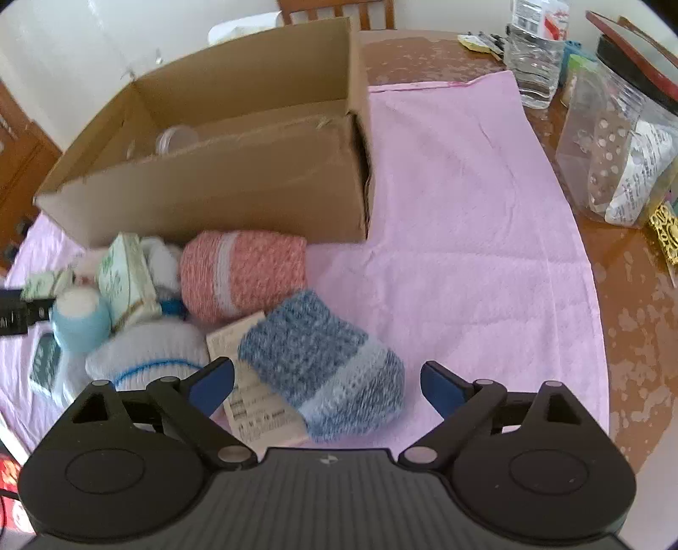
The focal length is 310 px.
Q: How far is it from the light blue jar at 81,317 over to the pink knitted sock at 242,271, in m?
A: 0.109
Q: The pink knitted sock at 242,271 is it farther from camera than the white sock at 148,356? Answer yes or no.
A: yes
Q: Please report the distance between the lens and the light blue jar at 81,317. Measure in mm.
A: 150
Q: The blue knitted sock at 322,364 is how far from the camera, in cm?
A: 13.5
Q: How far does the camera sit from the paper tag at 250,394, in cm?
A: 15.8
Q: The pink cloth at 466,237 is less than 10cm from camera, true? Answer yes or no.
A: no
